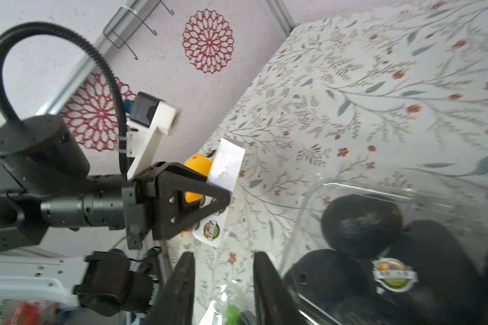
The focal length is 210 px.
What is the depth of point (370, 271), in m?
0.17
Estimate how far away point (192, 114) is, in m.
0.71
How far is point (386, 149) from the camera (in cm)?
29.4
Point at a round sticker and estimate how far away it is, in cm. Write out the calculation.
Location: (394, 275)
Edges: (388, 289), (399, 260)
Size in the image = √((399 − 388)² + (289 − 260)²) = 31 px
Real size ≈ 2.2 cm
Distance = focal length × real size / size in the image = 210 × 2.2 / 31 = 14.9 cm
